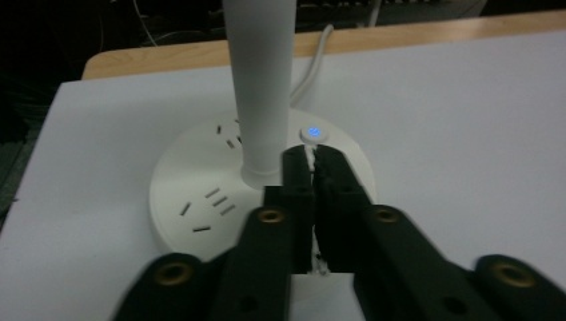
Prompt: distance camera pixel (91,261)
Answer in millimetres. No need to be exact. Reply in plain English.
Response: I'd estimate 148 mm.

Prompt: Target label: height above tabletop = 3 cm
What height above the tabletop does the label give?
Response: The label gives a height of 3 cm above the tabletop.

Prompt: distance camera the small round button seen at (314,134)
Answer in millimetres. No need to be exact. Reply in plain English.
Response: I'd say 170 mm.

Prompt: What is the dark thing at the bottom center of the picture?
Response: It is the black gripper, with its two fingers close together.

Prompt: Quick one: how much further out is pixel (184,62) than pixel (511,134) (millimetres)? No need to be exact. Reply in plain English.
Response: Roughly 93 mm farther from the camera.

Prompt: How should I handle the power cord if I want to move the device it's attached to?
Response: Unplug it first and lift the device gently without pulling on the cord.

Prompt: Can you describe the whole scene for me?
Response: A round white base with slots and an upright white post stands on a white tabletop with a light wood edge. A cord runs from behind the base, and a small blue light glows on it. Dark gripper fingers reach in from the bottom, and the area beyond the table is dark with some cables.

